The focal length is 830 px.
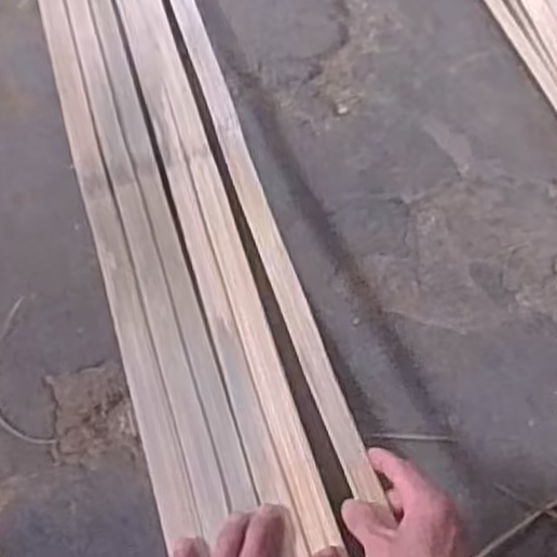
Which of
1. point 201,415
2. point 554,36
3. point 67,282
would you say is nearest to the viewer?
point 201,415

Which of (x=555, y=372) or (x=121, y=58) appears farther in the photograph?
(x=121, y=58)

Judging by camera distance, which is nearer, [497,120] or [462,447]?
[462,447]

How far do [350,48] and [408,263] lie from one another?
0.241 meters

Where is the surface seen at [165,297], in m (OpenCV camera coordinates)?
(-0.087, 0.015, 0.634)

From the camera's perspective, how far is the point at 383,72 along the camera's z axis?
78.6cm

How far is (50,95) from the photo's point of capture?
769 millimetres

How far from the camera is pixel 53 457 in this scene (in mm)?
605

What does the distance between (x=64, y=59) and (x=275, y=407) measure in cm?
41.7

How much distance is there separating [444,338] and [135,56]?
392mm

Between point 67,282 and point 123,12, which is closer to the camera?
point 67,282

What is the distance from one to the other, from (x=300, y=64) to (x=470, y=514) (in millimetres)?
442

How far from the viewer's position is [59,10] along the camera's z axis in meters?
0.831

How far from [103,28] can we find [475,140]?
368 mm

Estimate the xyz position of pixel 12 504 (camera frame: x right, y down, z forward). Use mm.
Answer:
(-195, 165, 587)

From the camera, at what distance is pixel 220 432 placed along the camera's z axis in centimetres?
56.3

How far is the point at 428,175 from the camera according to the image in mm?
724

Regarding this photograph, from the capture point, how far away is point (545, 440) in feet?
1.962

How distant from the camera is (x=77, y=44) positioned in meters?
0.802

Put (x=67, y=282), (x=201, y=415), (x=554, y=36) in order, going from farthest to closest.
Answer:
(x=554, y=36) → (x=67, y=282) → (x=201, y=415)

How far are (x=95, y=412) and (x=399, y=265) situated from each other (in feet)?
0.889

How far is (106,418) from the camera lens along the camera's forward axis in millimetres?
619

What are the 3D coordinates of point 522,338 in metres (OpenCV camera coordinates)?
(0.189, 0.047, 0.643)
